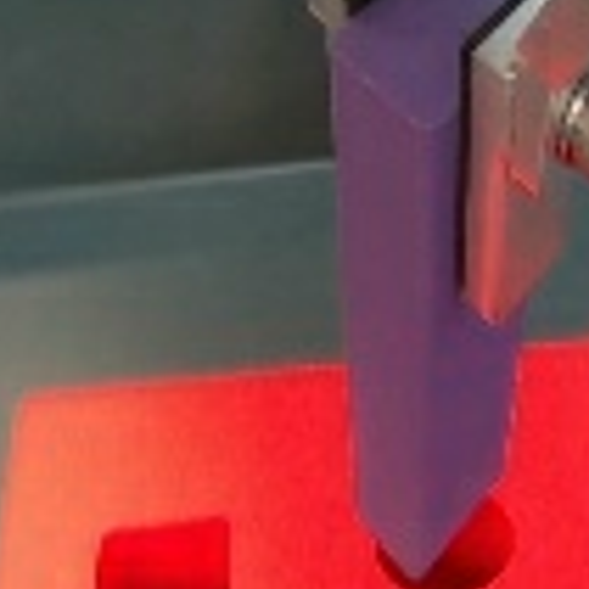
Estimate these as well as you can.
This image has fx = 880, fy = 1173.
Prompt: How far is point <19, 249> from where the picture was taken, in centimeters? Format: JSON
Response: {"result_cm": 36.5}

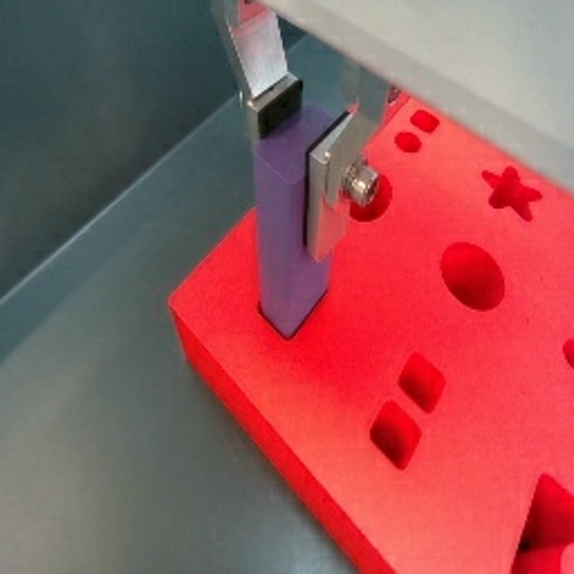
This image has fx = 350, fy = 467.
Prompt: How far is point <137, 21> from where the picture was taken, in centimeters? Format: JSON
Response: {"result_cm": 25.4}

